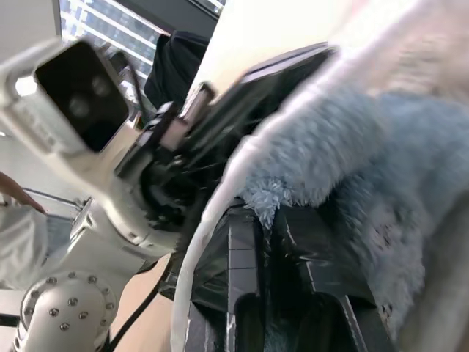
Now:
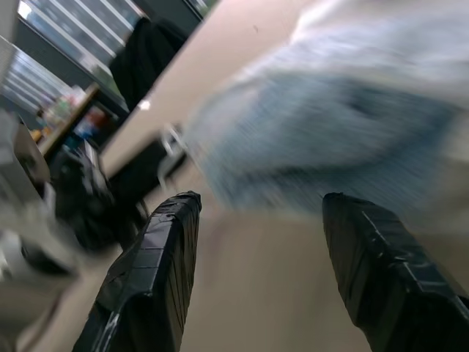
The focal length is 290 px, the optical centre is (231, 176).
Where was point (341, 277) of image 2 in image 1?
on the gripper
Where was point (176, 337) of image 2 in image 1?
on the gripper
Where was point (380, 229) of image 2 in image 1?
on the gripper
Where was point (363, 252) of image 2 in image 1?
on the gripper
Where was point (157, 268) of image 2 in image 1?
on the gripper
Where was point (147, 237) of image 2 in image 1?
on the gripper
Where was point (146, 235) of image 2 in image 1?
on the gripper
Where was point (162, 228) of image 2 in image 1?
on the gripper
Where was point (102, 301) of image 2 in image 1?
on the gripper
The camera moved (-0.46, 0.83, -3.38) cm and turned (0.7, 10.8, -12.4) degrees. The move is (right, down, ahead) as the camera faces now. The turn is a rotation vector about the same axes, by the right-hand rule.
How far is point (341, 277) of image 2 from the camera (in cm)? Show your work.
In image 1: it moves with the camera, so can't triangulate
Depth by eye ≈ 8.1 cm
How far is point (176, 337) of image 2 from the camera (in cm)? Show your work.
In image 1: it moves with the camera, so can't triangulate
Depth by eye ≈ 6.5 cm
